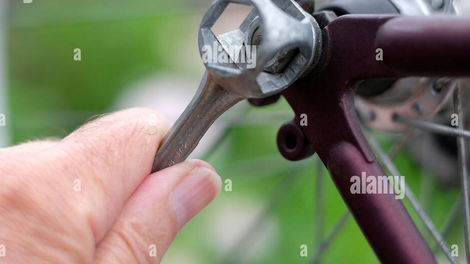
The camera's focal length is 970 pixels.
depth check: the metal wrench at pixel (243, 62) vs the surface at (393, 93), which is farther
The surface at (393, 93).
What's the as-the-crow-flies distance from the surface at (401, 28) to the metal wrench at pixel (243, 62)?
1.9 inches.
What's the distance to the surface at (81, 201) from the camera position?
11.7 inches.
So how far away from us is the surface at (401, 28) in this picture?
10.9 inches.
